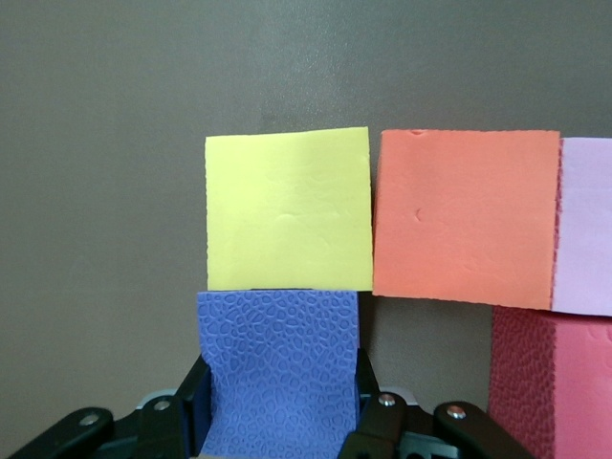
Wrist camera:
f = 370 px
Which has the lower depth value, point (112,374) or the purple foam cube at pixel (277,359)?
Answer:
The purple foam cube at pixel (277,359), it seems.
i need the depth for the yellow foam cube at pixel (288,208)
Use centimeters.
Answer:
13.6 centimeters or so.
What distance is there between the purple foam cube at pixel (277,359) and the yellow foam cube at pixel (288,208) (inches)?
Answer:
It's about 2.1 inches.
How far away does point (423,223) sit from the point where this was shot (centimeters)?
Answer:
Depth: 12.8 centimeters.
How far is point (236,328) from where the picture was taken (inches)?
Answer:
I'd estimate 5.2 inches.
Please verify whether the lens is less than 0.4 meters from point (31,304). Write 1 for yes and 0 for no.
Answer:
1
